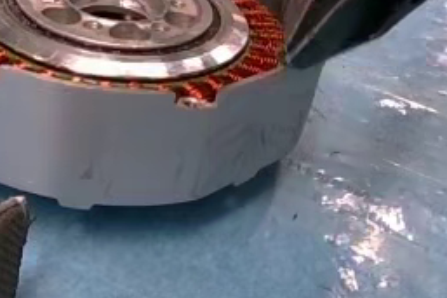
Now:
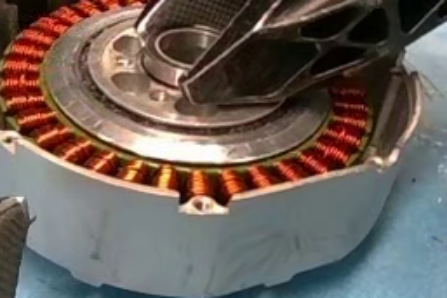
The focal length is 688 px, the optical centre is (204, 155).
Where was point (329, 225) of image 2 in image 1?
[288, 114]
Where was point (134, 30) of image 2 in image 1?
out of view
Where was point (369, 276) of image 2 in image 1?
[308, 172]
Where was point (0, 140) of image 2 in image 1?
out of view
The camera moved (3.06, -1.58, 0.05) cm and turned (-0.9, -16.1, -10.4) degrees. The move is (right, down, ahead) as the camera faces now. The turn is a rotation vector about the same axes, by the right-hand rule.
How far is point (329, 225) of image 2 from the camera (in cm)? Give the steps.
In image 1: (288, 114)
Lens distortion: small
With the camera's turn undone = (288, 114) rotated by (0.9, 16.1, 10.4) degrees = (504, 135)
Parallax in x = 504 - 329 = 175 px
Pixels from centre = 504 - 204 = 300 px
Depth = (focal length * move right - pixels from centre * move ahead) / parallax = (688 * 3.06 - 300 * 0.05) / 175 = (2105.28 - 15) / 175 = 2090.28 / 175 = 11.9 cm
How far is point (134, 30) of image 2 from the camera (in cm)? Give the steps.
In image 1: out of view, so can't triangulate
Estimated depth ≈ 14.5 cm
